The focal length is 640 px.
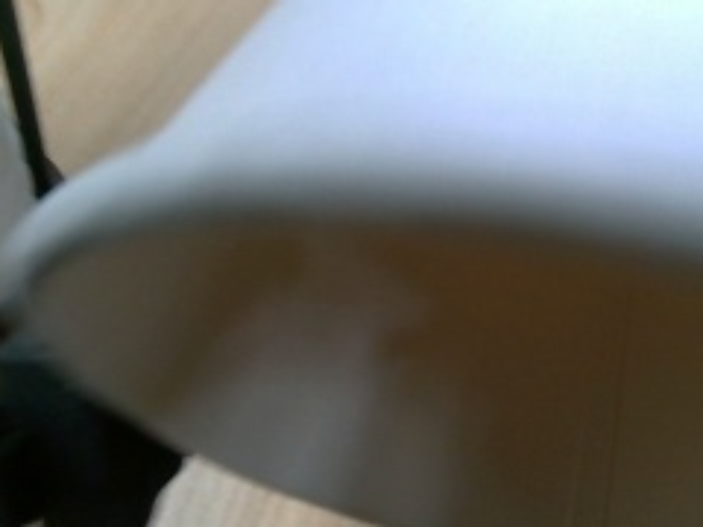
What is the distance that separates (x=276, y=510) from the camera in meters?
0.19

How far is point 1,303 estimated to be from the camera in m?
0.20

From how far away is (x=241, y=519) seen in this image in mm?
190

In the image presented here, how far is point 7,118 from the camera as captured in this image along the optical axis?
0.625 ft

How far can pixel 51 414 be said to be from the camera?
0.06 metres

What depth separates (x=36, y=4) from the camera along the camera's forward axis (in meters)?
0.31

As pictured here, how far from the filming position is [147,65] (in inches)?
11.53

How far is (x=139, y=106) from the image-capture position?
10.92 inches
